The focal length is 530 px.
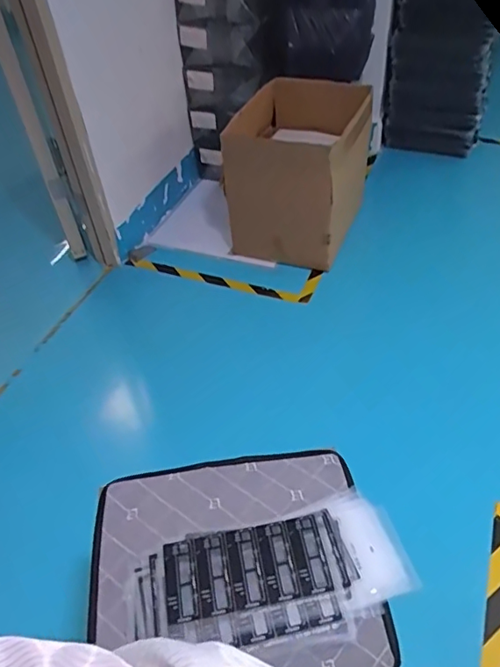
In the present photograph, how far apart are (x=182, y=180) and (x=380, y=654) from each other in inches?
72.54

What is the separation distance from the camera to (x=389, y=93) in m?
2.034

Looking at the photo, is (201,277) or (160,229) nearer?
(201,277)

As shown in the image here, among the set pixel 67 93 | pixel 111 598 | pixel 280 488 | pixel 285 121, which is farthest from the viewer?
pixel 285 121

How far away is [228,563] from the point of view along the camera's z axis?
1.971ft

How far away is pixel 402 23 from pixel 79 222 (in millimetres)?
1343

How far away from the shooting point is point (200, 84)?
1992 mm

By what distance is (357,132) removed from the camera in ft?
5.119

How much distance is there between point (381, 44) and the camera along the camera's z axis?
6.066 feet

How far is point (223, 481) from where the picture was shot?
695 millimetres

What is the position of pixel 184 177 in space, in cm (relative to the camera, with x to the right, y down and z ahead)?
(-25.7, -61.2, 209.3)

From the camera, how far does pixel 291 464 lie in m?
0.714

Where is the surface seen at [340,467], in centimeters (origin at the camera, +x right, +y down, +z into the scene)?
(12.0, 17.6, 70.2)

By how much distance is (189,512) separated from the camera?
69.0cm

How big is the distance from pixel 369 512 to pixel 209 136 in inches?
72.70

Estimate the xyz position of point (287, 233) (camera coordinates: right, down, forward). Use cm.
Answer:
(12.0, -32.1, 171.8)

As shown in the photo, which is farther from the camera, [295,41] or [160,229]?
[160,229]

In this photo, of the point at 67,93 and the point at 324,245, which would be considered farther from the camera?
the point at 324,245

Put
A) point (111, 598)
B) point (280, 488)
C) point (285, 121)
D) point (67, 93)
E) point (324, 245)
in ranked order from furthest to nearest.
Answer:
point (285, 121), point (324, 245), point (67, 93), point (280, 488), point (111, 598)

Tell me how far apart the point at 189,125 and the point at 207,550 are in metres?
1.774

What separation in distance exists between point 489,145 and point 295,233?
3.212 ft

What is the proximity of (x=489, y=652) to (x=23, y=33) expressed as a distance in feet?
4.686

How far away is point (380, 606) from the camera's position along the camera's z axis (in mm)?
573
